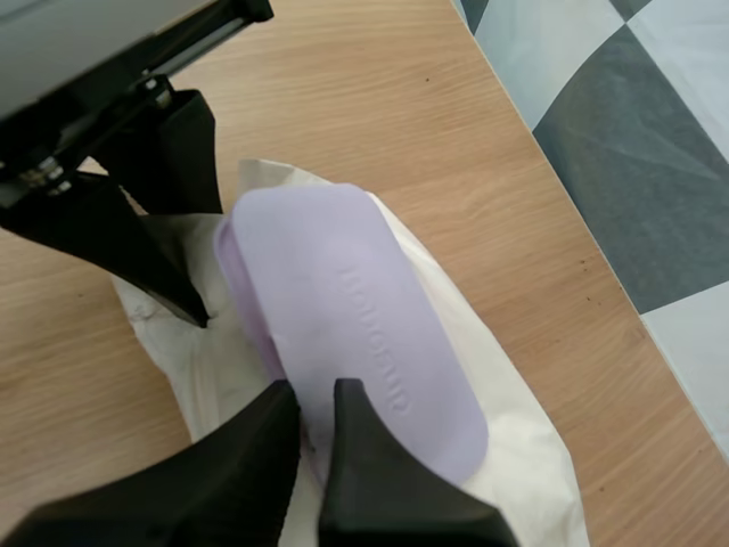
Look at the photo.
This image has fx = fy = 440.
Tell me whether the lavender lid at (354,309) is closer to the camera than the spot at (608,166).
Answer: Yes
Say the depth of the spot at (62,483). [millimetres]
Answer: 167 mm
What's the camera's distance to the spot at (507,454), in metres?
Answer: 0.150 m
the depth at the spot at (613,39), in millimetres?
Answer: 265 mm
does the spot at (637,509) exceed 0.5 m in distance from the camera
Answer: No
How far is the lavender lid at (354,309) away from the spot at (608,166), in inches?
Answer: 8.9 in
